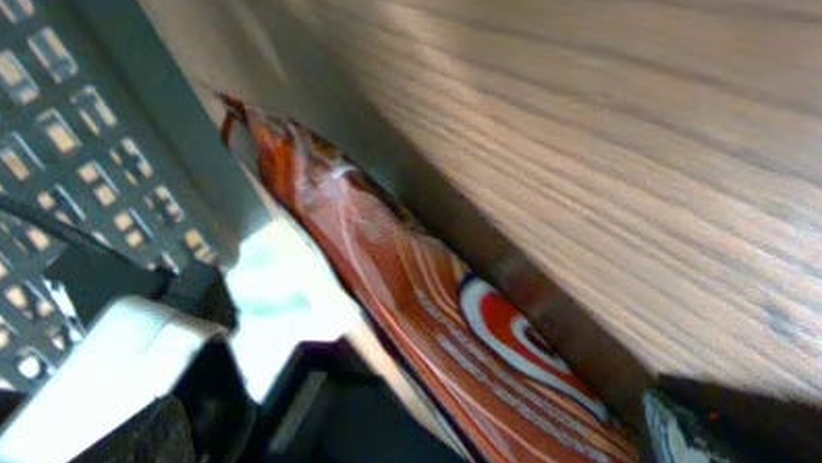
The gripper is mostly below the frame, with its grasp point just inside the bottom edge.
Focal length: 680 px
pre-approach fingertip alignment for the packet at x=488, y=366 (cm; positive means right and down): (1, 0)
